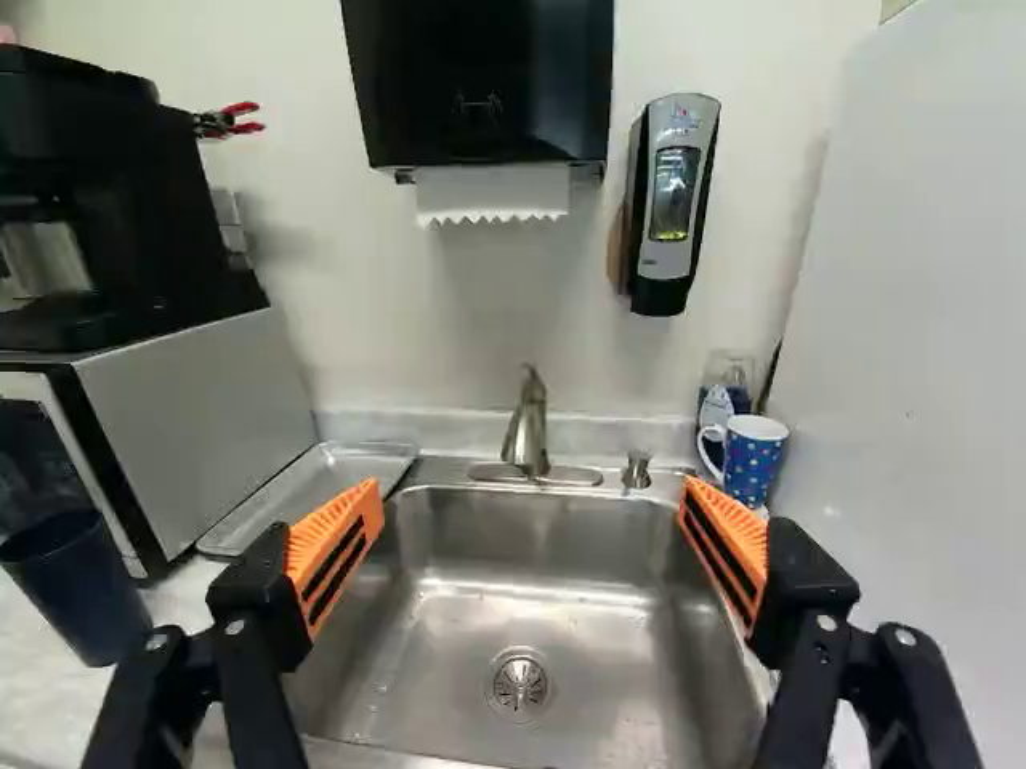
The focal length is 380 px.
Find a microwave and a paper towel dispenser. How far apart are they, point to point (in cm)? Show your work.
Microwave: at (157, 431), depth ≈ 49.9 cm
Paper towel dispenser: at (465, 80), depth ≈ 41.6 cm
Offset across the image ≈ 57.7 cm
Depth offset = 49.9 - 41.6 = 8.3 cm
Total distance = √(offset across the image² + depth offset²) = √(57.7² + 8.3²) = 58.3 cm
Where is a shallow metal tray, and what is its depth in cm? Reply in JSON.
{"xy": [332, 465], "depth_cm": 80.3}
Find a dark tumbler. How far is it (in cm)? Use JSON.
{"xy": [113, 612], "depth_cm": 40.9}
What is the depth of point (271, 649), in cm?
10.4
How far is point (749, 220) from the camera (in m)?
0.62
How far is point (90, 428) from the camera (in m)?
0.42
